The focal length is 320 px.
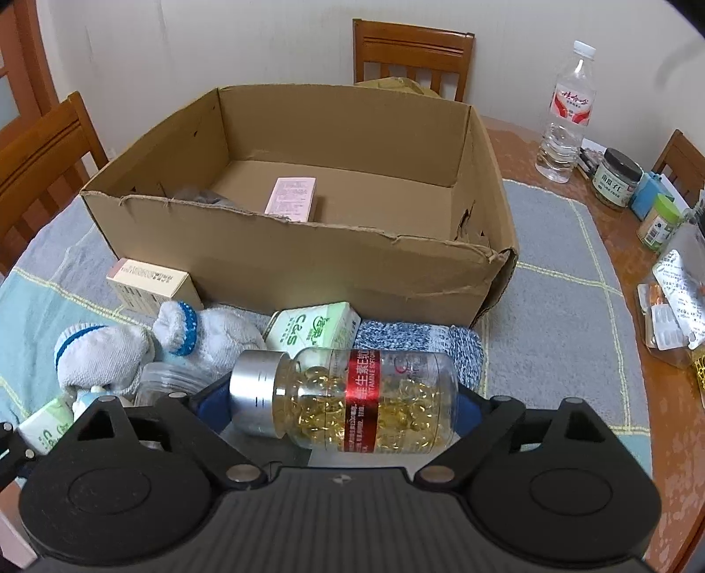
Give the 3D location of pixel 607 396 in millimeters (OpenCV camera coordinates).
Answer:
(214, 76, 192)

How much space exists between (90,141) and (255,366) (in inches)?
30.06

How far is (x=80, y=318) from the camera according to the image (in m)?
0.23

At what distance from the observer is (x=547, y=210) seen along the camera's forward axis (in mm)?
328

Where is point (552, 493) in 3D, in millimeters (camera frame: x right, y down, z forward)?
(39, 35, 43)

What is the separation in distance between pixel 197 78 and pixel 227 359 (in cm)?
136.3

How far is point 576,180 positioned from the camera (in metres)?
0.39

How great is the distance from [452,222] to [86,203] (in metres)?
0.32

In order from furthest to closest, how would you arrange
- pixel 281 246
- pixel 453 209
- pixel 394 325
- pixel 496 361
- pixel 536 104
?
pixel 536 104
pixel 453 209
pixel 496 361
pixel 394 325
pixel 281 246

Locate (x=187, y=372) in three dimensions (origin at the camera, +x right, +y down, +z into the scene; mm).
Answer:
(-83, 38, 160)

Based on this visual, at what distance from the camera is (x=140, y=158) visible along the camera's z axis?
226mm

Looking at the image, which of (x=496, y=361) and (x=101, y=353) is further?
(x=496, y=361)

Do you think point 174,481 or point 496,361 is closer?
point 174,481

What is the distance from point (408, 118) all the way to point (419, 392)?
280 mm

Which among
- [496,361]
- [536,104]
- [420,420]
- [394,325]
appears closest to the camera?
[420,420]

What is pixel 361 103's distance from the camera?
11.21 inches

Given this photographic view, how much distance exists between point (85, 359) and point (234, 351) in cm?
11.4

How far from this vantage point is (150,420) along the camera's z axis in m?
0.07

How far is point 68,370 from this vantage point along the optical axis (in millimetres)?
157

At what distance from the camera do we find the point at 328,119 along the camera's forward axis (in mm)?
306

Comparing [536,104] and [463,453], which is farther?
[536,104]

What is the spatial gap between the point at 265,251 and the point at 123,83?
1.64m

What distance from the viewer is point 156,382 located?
158mm
